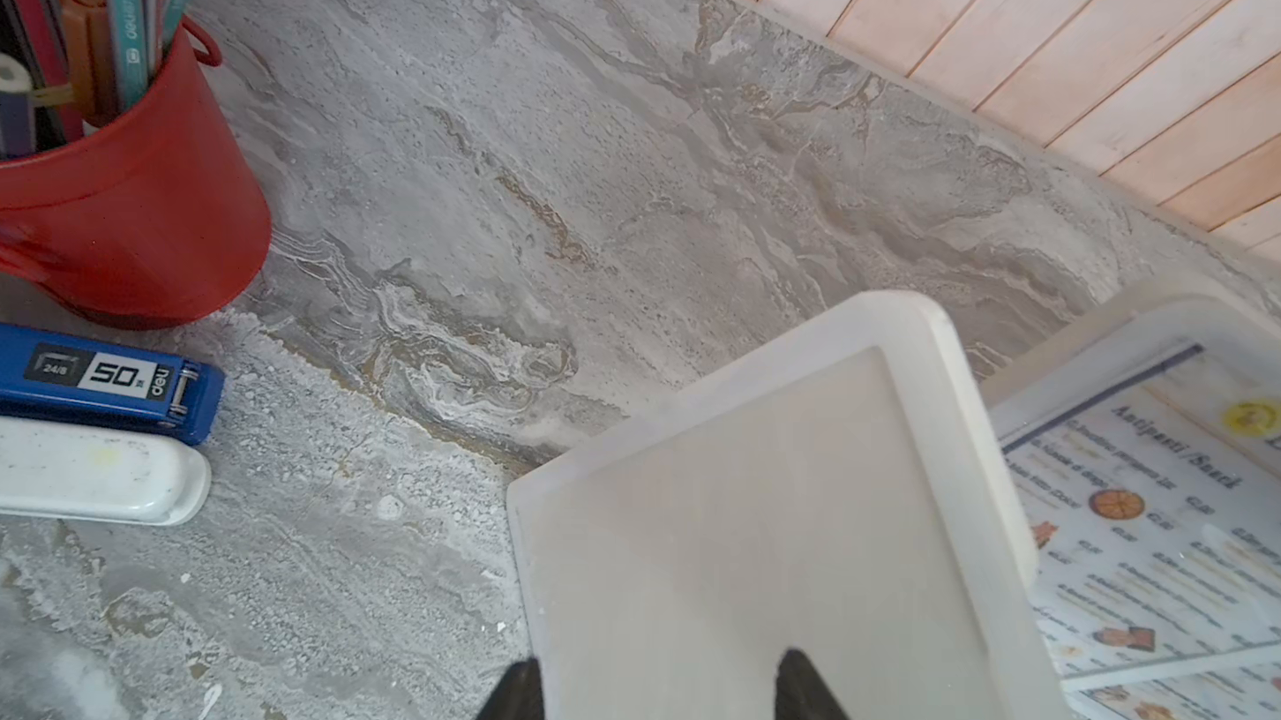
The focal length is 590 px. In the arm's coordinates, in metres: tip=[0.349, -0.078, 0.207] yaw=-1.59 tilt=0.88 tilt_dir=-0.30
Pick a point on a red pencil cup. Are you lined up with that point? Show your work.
Red pencil cup: at (129, 218)
Spot straight below the gripper: (532, 625)
Gap right in the picture: about -0.146 m
Gap up in the picture: about 0.121 m
Picture right, in the arm's axes = (cos(yaw), sin(yaw)) = (cos(-1.59), sin(-1.59)) = (-0.019, -1.000)
Picture up, in the arm's axes = (-sin(yaw), cos(yaw)) = (1.000, -0.019)
Move = gap right * picture right + gap up * picture up = -0.146 * (-0.019, -1.000) + 0.121 * (1.000, -0.019) = (0.124, 0.144) m
Goal = tip + move = (0.349, -0.078) + (0.124, 0.144) = (0.473, 0.066) m
Length of the move = sqrt(0.124^2 + 0.144^2) = 0.190 m
Lined up (within 0.02 m)? 0.190 >= 0.02, so no
